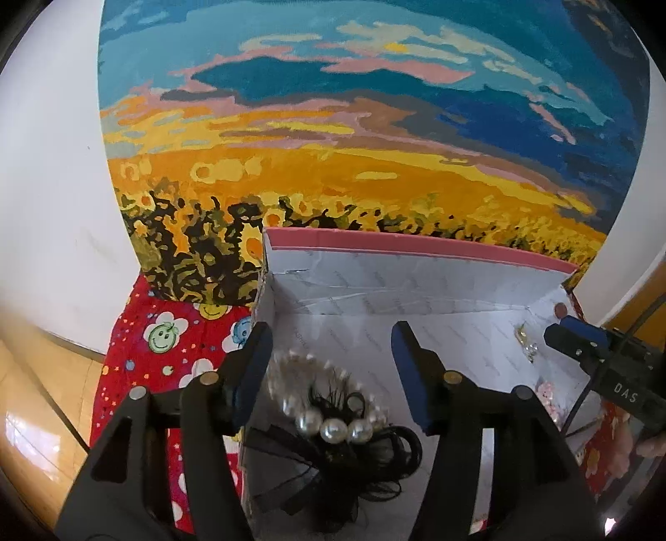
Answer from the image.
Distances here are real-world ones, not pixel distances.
Now find how far the spot at 531,174 is from the spot at 302,73. Answer: 158 mm
How far apart, point to point, are the spot at 294,413 and the spot at 146,261? Answer: 153 mm
State how much farther from the camera the spot at 146,261 is than the spot at 200,408. Answer: 101 mm
am i right that the spot at 396,393 is further from camera than the spot at 416,341 Answer: Yes
Work out how far the spot at 302,73 is from the camera's viewpoint. Answer: 94 mm
From the camera, how far is the spot at 294,413? Answer: 116 mm
Work out how far the spot at 531,174 is from the camera's viewpoint. Answer: 128 mm
